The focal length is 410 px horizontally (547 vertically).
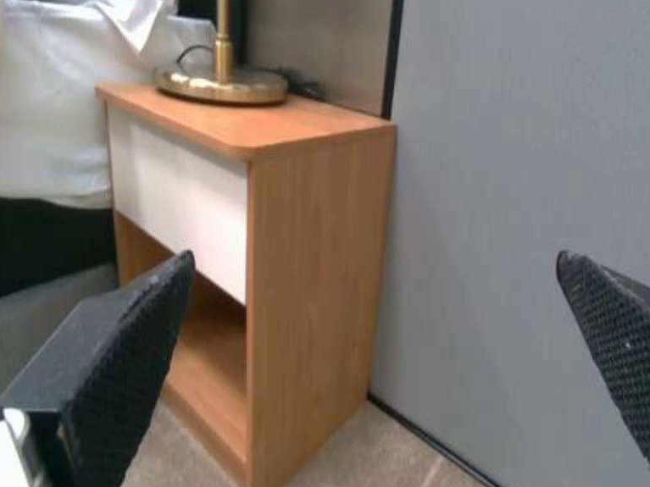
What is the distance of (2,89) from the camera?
59.8 centimetres

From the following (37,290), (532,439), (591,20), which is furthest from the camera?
(37,290)

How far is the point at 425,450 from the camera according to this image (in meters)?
0.730

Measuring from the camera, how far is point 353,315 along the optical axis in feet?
2.382

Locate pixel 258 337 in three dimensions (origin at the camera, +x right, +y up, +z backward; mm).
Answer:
(-90, -95, -555)

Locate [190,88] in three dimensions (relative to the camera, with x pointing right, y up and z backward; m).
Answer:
(-0.200, 0.173, -0.625)

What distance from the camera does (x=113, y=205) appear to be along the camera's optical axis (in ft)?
2.512

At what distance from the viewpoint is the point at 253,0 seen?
2.760ft

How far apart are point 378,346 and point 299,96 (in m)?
0.384

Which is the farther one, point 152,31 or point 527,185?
point 152,31

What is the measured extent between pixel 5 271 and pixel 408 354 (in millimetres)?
670

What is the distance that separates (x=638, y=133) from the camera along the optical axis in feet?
1.424

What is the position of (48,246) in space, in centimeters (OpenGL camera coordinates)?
(-47.4, -0.4, -72.0)

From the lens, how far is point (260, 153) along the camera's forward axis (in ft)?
1.542

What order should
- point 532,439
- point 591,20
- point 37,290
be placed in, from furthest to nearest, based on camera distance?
1. point 37,290
2. point 532,439
3. point 591,20

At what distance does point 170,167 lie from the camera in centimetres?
59.0

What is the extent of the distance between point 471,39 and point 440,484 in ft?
1.719

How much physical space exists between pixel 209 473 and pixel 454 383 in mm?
412

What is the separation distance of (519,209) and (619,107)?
0.140 metres

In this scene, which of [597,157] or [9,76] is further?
[9,76]

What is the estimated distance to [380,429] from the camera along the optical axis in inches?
30.01

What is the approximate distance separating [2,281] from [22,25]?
0.992ft

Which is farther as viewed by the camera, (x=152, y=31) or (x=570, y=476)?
(x=152, y=31)
